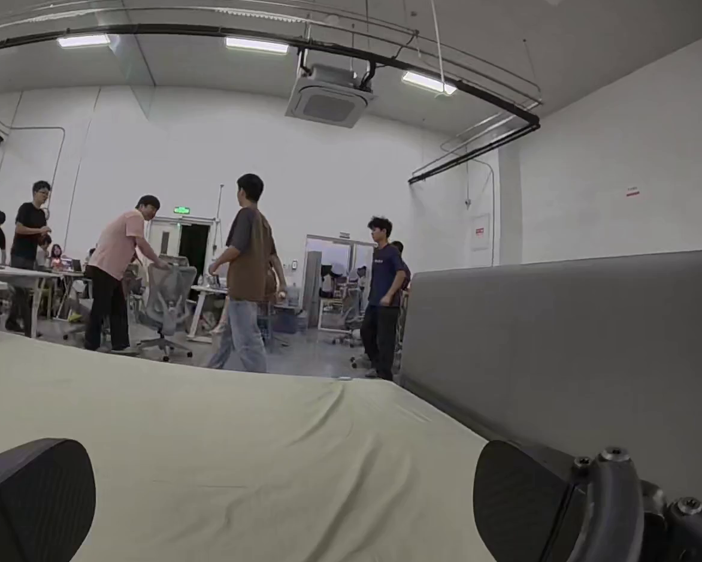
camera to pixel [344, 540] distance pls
Somewhere near 0.43 m.
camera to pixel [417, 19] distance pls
Somewhere near 4.46 m.
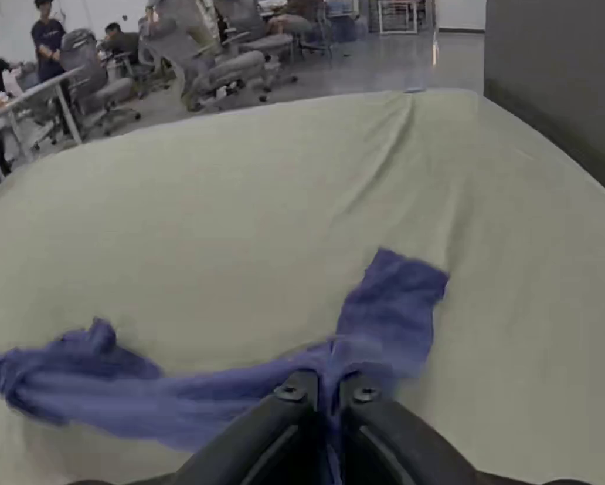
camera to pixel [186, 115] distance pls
Somewhere near 2.83 m.
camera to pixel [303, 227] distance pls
Somewhere near 0.53 m.
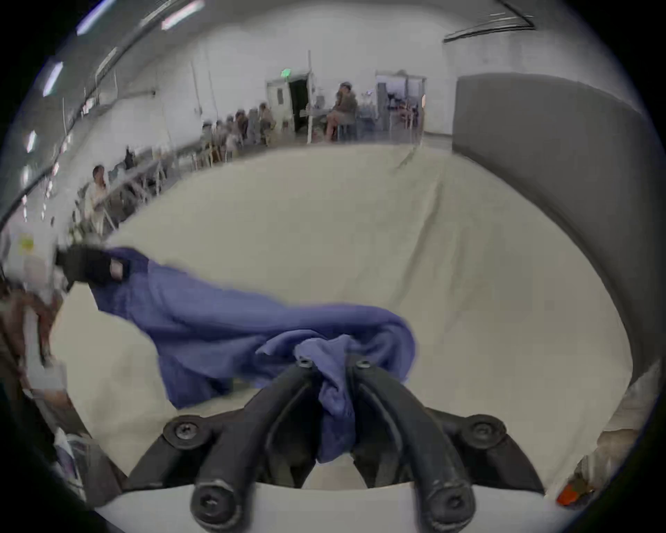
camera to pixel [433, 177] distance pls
Somewhere near 0.55 m.
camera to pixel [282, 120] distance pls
Somewhere near 5.21 m.
